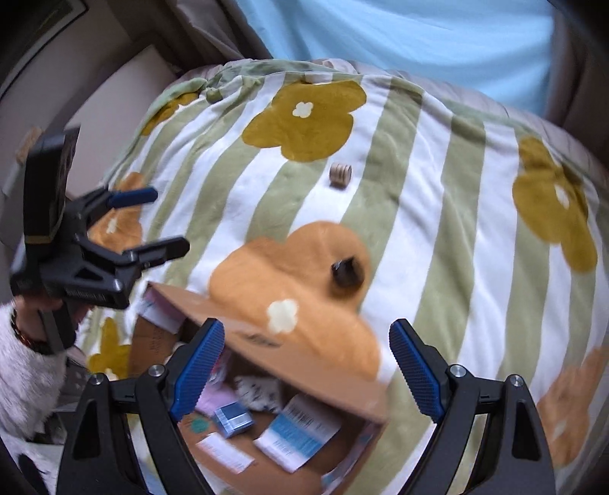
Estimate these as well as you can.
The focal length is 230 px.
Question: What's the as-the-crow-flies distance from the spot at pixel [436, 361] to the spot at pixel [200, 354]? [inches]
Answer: 3.6 inches or so.

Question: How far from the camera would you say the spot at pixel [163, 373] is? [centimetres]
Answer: It's roughly 6.4 centimetres from the lens.

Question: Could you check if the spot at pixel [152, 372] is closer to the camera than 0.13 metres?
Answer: Yes.

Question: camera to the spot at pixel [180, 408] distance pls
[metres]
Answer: About 0.056 metres from the camera.

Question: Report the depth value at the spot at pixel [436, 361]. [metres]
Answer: The depth is 0.073 metres.

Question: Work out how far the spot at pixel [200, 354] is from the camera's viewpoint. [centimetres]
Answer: The depth is 8.0 centimetres.

